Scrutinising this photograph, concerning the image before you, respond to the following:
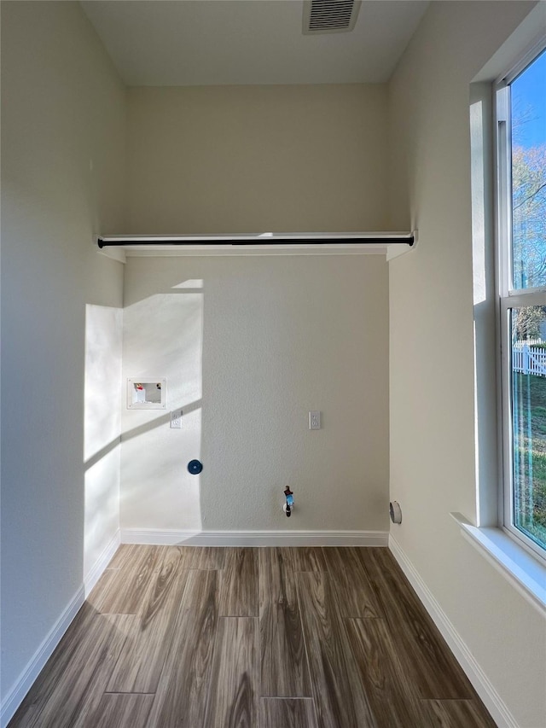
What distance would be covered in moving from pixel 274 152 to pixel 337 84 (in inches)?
24.1

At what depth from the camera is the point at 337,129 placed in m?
2.68

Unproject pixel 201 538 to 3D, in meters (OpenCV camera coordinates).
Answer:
(-0.47, 1.15, 2.62)

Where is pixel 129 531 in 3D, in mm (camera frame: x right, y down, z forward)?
(-945, 1099, 2627)

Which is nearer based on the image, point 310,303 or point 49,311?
point 49,311

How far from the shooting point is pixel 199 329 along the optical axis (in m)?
2.62

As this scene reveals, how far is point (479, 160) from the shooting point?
159 centimetres

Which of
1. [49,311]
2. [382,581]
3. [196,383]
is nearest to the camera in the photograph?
[49,311]

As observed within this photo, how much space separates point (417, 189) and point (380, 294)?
67 cm

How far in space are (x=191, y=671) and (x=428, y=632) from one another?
3.50 ft

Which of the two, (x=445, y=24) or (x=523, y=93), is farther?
(x=445, y=24)

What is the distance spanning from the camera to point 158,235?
2.24 m

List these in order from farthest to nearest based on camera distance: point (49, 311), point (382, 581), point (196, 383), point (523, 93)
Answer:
point (196, 383) > point (382, 581) > point (49, 311) > point (523, 93)

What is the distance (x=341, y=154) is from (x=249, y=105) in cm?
70

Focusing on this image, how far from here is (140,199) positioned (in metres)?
2.69

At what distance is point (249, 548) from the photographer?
8.52 feet

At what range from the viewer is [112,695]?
4.97 ft

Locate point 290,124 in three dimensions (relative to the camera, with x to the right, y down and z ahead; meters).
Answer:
(0.12, -1.61, 2.68)

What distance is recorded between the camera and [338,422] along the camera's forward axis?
2617 mm

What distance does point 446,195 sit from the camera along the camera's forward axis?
5.97 feet

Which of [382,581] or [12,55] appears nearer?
[12,55]

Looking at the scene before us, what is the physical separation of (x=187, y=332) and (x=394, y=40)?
2071mm

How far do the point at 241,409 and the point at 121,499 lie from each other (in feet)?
3.26
